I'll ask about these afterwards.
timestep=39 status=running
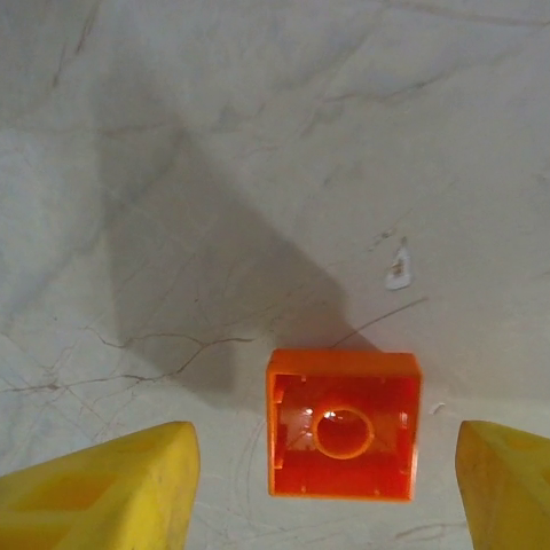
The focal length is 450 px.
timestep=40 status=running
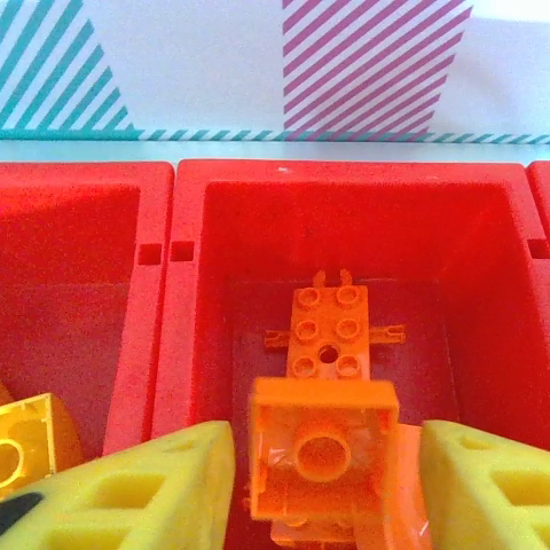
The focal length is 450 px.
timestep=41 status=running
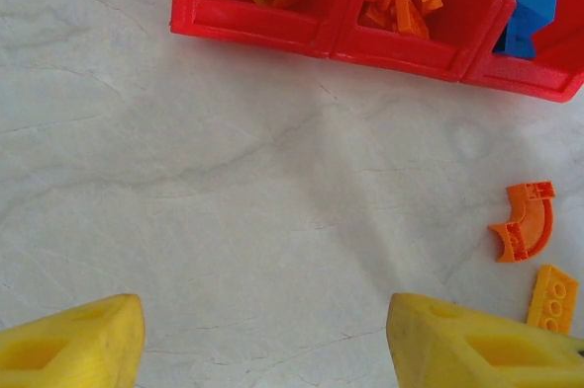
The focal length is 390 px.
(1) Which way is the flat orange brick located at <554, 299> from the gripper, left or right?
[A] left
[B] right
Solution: [B] right
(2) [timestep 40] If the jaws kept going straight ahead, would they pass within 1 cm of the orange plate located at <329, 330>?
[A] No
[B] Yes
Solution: [A] No
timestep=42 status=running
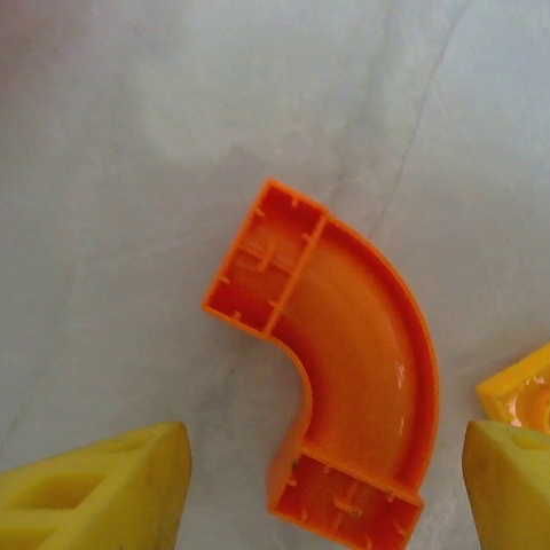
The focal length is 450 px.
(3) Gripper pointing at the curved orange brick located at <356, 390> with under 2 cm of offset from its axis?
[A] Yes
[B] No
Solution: [A] Yes
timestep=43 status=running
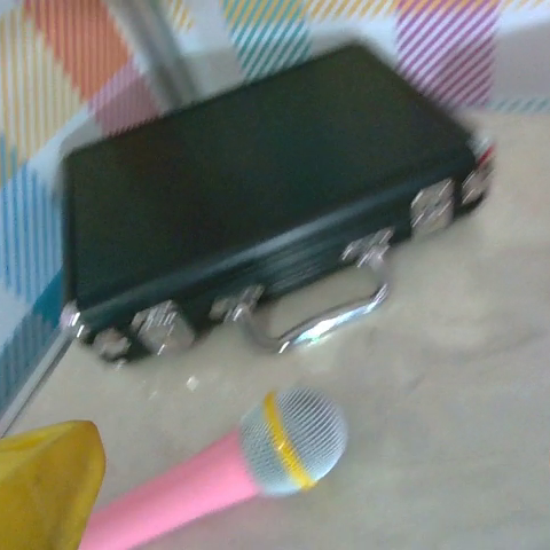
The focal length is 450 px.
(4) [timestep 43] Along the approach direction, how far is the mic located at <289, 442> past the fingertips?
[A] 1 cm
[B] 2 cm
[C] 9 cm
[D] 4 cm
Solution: [C] 9 cm
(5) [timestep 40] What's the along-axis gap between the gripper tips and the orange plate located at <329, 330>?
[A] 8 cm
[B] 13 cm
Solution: [A] 8 cm
